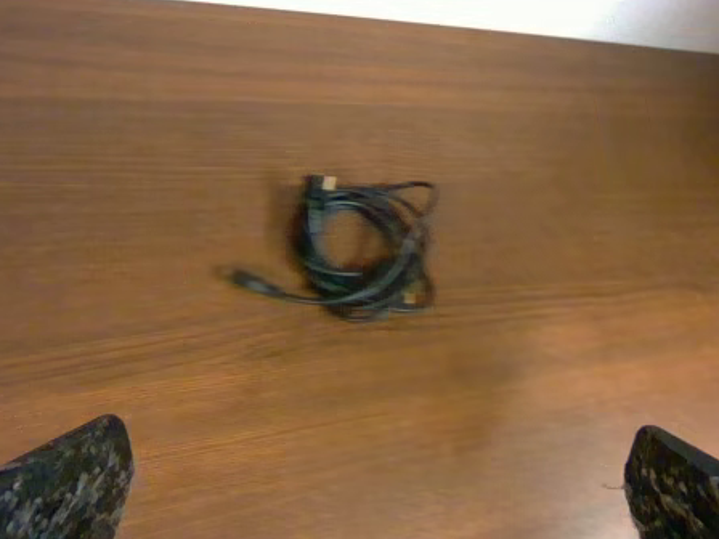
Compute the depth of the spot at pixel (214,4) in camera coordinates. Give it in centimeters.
The camera is 60.0cm from the spot at pixel (214,4).
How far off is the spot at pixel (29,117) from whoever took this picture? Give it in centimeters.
Close to 47.9cm.
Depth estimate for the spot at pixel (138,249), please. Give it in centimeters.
Somewhere near 44.9cm.
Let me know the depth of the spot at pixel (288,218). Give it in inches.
About 19.7in.
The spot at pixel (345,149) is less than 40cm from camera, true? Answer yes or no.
No
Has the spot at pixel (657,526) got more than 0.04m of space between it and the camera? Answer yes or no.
Yes
